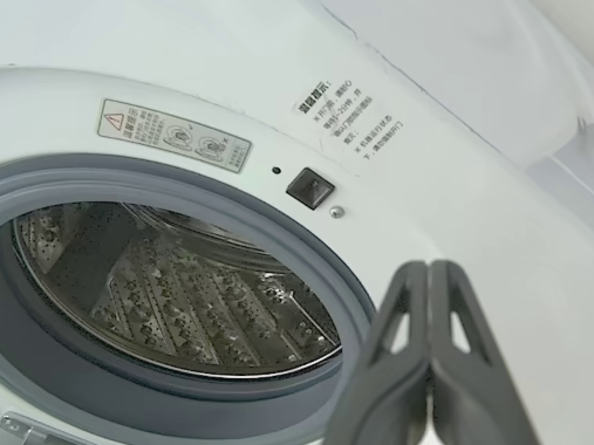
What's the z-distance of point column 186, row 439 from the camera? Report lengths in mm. I'd estimate 587mm.
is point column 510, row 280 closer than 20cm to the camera No
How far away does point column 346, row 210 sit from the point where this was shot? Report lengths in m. Roughly 0.368m from the viewpoint.
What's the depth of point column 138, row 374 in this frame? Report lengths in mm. 637mm, roughly.
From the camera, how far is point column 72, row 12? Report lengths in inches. Point column 72, row 12 sits about 11.8in away.
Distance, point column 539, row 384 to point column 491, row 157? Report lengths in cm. My estimate is 21.3cm.
